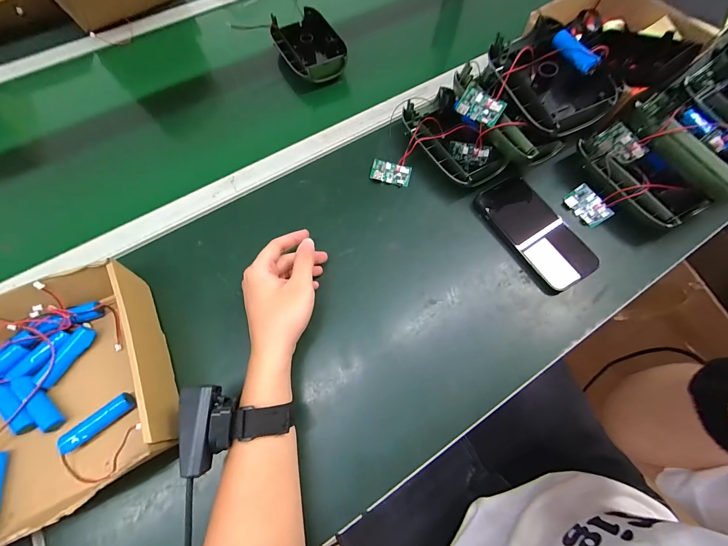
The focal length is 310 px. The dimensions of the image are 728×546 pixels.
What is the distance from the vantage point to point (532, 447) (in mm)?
442

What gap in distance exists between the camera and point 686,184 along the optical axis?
0.39 m

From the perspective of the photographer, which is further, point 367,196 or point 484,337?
point 367,196

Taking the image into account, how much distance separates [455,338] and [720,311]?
54.8cm

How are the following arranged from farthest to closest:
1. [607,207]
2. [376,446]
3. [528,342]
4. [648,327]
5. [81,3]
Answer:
[648,327]
[81,3]
[607,207]
[528,342]
[376,446]

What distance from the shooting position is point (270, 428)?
0.877 feet

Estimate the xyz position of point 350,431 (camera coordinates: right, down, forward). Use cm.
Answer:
(-1.4, 16.6, 32.5)

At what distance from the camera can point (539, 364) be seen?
0.35 meters

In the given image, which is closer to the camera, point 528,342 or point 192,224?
point 528,342

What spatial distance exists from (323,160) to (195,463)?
38.2cm

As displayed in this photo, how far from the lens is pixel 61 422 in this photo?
0.32 metres

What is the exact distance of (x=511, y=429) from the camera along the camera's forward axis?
455 millimetres

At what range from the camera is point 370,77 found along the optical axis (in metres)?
1.02

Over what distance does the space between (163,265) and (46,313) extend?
0.12m

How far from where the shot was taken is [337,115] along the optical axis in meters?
0.57

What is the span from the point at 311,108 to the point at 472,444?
2.017 ft

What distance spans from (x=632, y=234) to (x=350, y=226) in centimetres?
36.5

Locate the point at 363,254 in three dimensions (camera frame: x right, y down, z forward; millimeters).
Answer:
(0, -24, 394)

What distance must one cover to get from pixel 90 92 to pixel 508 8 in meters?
1.06

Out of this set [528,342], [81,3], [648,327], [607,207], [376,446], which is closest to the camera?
[376,446]

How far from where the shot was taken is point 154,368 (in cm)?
33.3

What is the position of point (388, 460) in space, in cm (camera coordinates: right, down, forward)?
(2.5, 19.0, 31.4)
